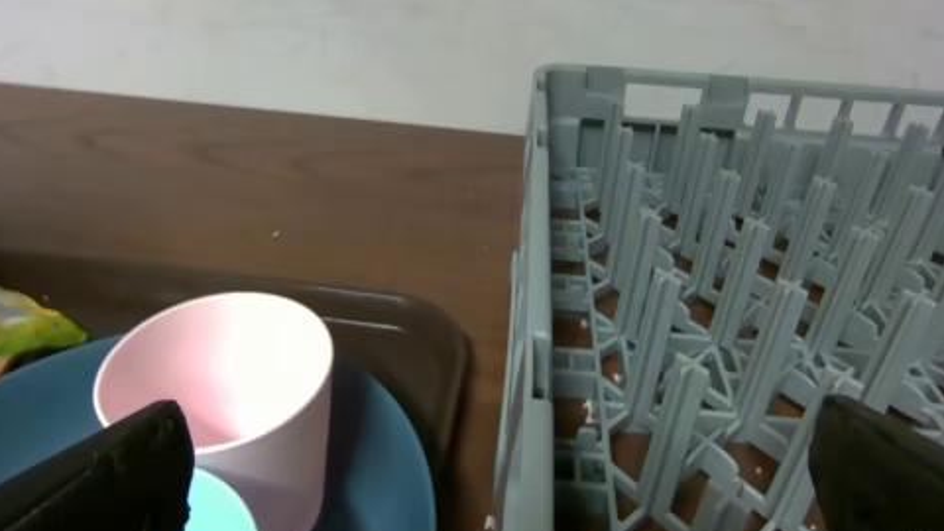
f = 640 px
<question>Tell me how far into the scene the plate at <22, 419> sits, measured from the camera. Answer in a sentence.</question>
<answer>In camera coordinates, the plate at <22, 419> has a depth of 25.0 centimetres.</answer>
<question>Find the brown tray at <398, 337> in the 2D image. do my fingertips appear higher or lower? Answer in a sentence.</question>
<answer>In the 2D image, the fingertips appear lower than the brown tray at <398, 337>.</answer>
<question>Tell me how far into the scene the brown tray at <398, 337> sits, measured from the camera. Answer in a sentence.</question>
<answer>In camera coordinates, the brown tray at <398, 337> has a depth of 35.8 centimetres.</answer>
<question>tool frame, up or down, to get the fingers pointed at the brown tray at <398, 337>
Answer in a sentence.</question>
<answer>In the tool frame, pointing straight at the brown tray at <398, 337> requires the gripper to move down.</answer>
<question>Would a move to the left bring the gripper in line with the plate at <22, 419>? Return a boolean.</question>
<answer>True</answer>
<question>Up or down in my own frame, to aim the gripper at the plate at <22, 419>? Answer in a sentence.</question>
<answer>In the gripper's own frame, pointing straight at the plate at <22, 419> requires the gripper to move down.</answer>
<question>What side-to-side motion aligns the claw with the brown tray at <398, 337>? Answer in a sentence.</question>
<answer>The left/right gap between the gripper fingers and the brown tray at <398, 337> measures 5.1 centimetres to the left.</answer>
